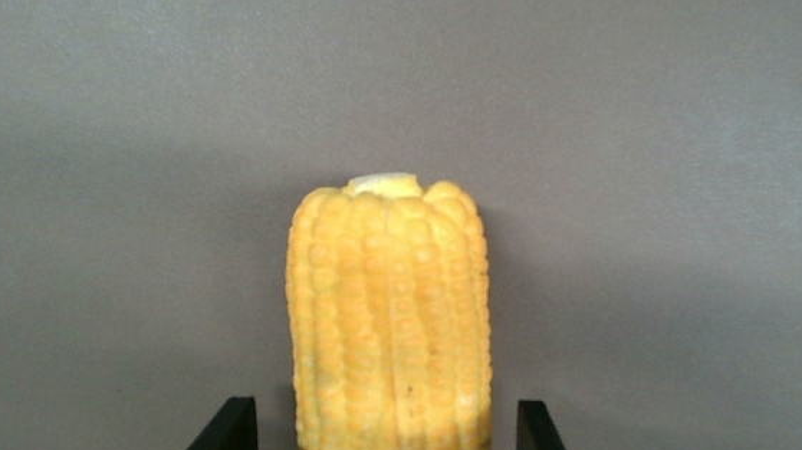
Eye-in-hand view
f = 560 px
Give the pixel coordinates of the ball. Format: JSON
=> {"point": null}
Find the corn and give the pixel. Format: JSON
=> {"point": [388, 363]}
